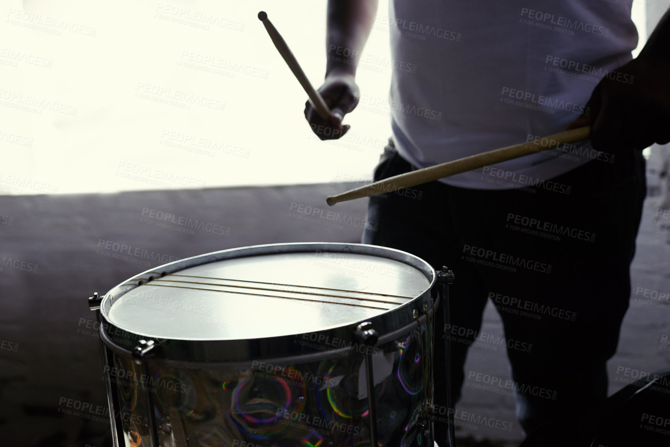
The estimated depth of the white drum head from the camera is 27.8 in.
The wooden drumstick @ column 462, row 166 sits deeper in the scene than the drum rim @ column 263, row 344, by 6.5 in.
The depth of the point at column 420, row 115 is 34.3 in.
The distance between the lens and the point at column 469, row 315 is 35.9 in.
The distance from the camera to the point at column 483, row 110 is 32.6 in.
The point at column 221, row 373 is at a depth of 22.3 in.
